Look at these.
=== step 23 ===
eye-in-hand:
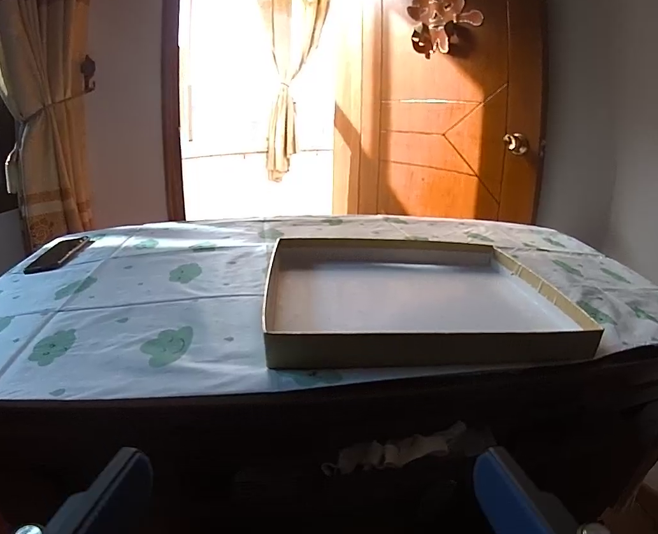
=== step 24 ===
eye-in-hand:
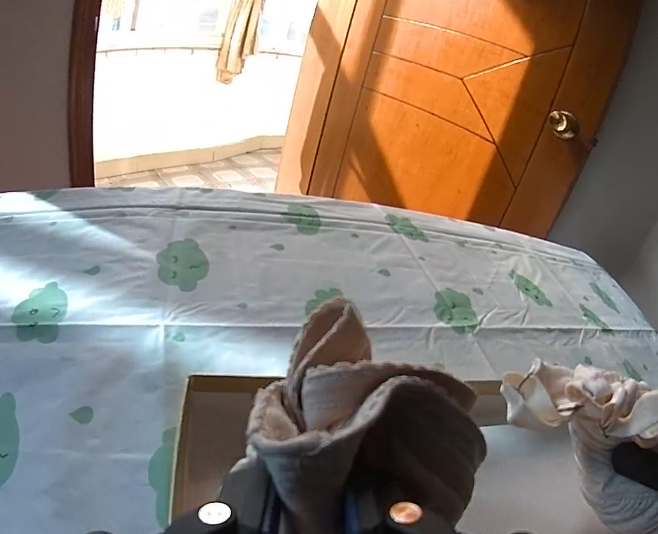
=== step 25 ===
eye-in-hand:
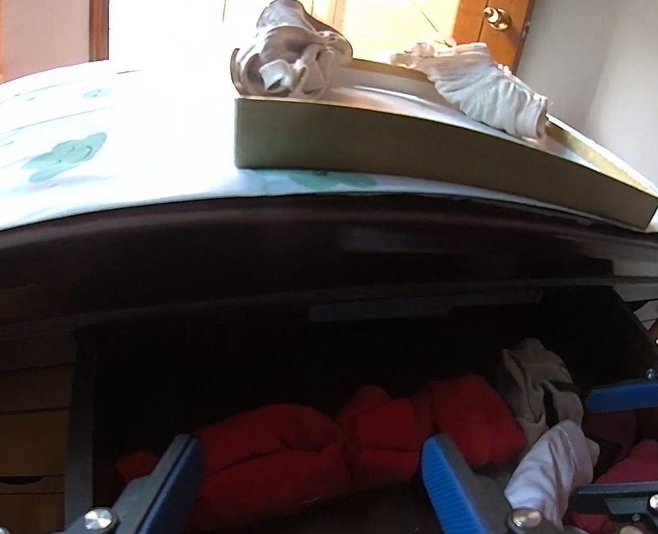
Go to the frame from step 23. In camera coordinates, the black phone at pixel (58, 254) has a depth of 0.514 metres.
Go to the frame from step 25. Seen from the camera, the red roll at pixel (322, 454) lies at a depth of 0.155 metres.
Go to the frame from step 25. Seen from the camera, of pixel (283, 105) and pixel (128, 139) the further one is pixel (128, 139).
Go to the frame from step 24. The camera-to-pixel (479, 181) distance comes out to 0.861 metres.
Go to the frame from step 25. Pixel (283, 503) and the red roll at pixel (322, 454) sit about 0.028 metres from each other.
